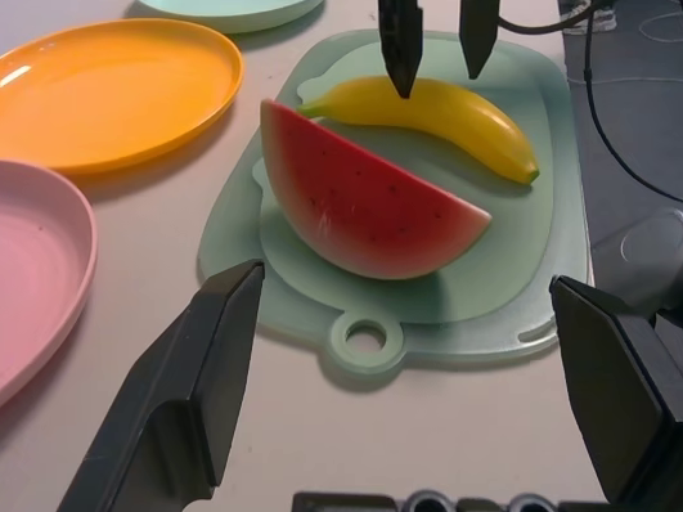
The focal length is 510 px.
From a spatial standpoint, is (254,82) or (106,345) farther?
(254,82)

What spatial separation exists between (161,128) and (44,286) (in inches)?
5.44

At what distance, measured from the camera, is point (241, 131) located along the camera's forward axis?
14.27 inches

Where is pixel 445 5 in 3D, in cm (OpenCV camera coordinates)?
(9.9, -23.7, 47.5)

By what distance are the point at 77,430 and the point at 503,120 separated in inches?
10.95

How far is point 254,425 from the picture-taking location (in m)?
0.22

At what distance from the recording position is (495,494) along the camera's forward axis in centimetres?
19.2

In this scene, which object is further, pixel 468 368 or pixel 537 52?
pixel 537 52

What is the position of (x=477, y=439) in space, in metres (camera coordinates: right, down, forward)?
(0.056, 0.076, 0.205)

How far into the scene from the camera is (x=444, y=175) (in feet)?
1.03

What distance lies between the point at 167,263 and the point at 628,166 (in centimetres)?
164.8

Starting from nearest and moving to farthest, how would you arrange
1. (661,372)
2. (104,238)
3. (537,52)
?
(661,372)
(104,238)
(537,52)

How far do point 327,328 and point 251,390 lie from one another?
0.04 meters

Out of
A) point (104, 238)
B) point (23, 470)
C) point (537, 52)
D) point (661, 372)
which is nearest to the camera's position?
point (661, 372)

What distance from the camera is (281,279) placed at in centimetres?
26.4

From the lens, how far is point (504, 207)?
0.29 metres

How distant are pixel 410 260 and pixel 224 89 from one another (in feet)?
0.77

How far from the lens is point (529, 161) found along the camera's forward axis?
0.962 ft

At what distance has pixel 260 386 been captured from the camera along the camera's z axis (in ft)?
0.75

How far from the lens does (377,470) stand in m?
0.20

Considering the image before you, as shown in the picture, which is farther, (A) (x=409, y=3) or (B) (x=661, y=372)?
(A) (x=409, y=3)

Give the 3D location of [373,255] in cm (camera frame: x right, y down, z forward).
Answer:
(1.5, 0.0, 23.2)

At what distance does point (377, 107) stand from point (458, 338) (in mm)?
178
